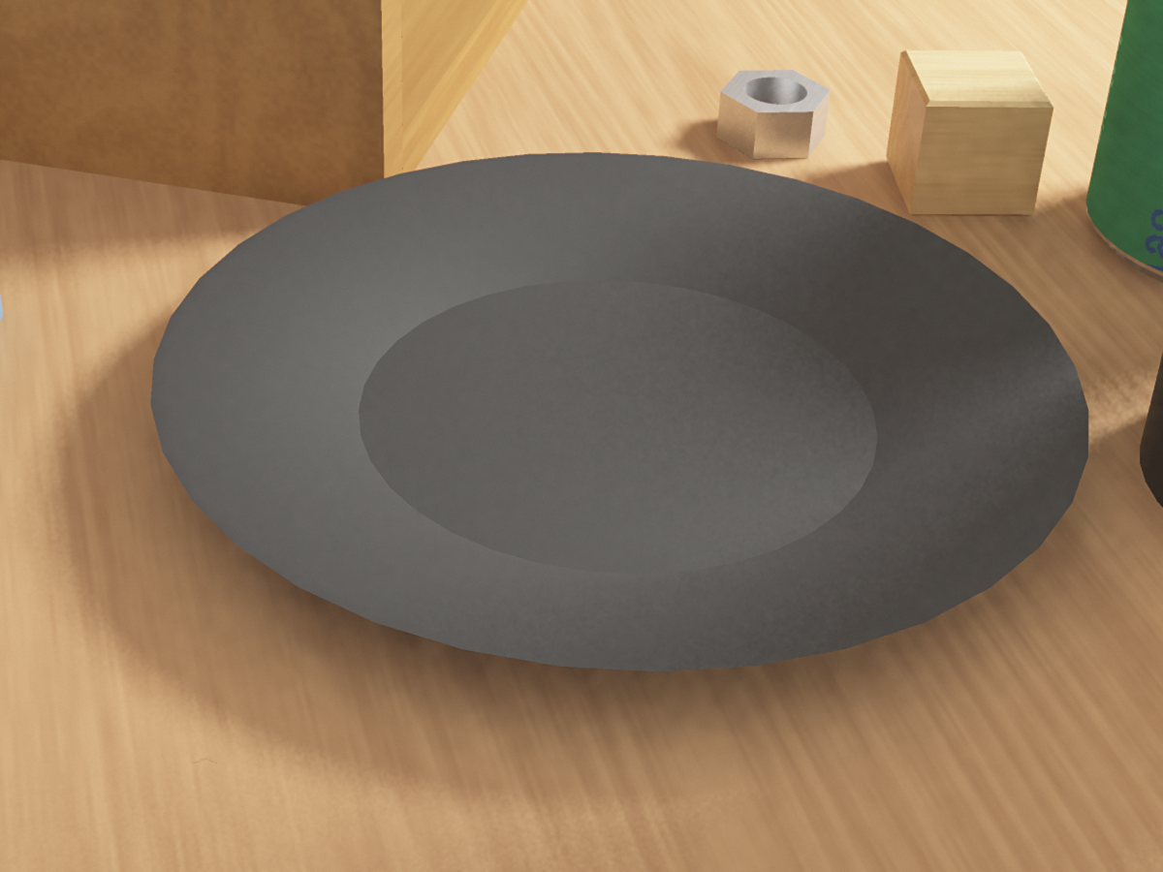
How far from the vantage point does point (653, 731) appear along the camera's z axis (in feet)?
1.137

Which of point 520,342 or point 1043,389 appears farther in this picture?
point 520,342

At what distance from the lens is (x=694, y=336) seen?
445mm

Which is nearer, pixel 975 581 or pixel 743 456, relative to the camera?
pixel 975 581

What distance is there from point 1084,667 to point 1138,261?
14.8 cm

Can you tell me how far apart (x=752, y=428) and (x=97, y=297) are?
6.05 inches

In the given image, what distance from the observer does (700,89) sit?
56.0 centimetres

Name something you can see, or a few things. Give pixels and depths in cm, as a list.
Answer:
- plate [619,411]: 42.0 cm
- block [968,133]: 49.1 cm

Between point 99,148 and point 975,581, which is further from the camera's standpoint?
point 99,148

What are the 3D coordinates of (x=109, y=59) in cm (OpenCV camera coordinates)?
(-11.4, -9.1, 48.6)

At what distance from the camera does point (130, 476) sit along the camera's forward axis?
1.316 ft

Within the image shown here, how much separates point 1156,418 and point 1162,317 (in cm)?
6.8

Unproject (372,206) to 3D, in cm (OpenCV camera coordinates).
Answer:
(-4.8, -5.3, 46.6)

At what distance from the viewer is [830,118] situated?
21.59 inches

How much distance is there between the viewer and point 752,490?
0.399m

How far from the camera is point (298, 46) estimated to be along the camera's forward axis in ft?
1.547

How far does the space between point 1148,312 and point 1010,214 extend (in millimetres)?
51

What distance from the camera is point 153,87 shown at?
487 millimetres
